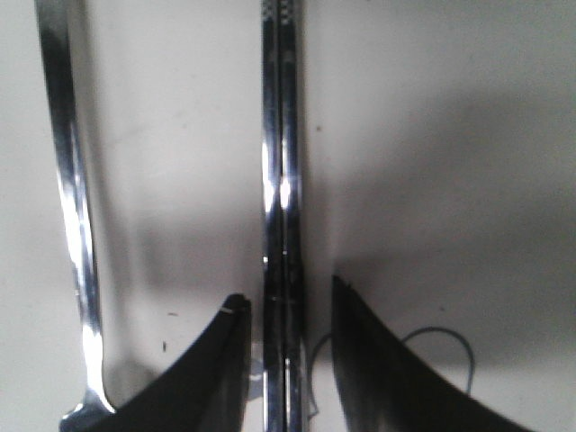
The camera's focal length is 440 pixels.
To line up on the slim shiny steel handle located at column 52, row 26, the camera view shows the gripper should go up.
The camera is separated from the slim shiny steel handle located at column 52, row 26 by 11 cm.
The lateral correction needed for the slim shiny steel handle located at column 52, row 26 is to the left.
